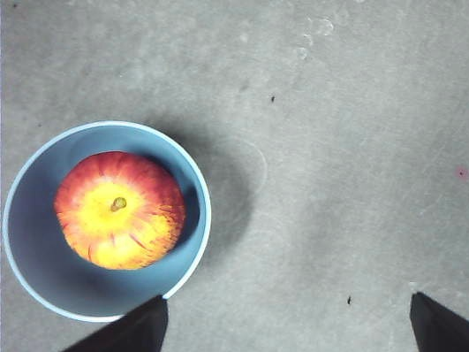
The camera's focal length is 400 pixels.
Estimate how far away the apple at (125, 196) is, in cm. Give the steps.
True size ≈ 6.7 cm
Edge pixels: (95, 262), (144, 157)
Size in the image = √((144 - 95)² + (262 - 157)²) = 116 px
Depth = focal length · true size / size in the image = 400 · 6.7 / 116 = 23.1 cm
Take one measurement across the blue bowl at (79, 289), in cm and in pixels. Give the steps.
True size ≈ 11.8 cm
Edge pixels: (8, 259), (203, 178)
Size in the image = √((203 - 8)² + (259 - 178)²) = 211 px
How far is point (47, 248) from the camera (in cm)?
25.1
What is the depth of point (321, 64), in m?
0.321
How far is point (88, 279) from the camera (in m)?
0.262
